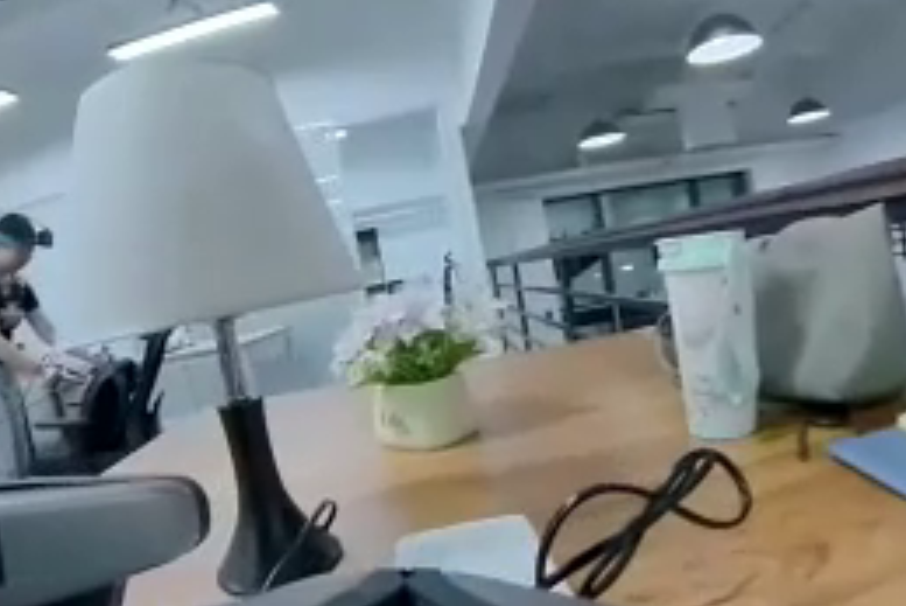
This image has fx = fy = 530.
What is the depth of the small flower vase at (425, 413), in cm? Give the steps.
True span ≈ 11.4 cm
Edge pixels: (374, 423), (470, 406)
Apparent span = sqrt((470 - 374)^2 + (423 - 406)^2) = 97 px
Depth = focal length * true span / apparent span = 530 * 11.4 / 97 = 62.3 cm
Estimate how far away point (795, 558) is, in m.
0.25
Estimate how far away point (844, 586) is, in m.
0.22
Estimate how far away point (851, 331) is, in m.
0.38
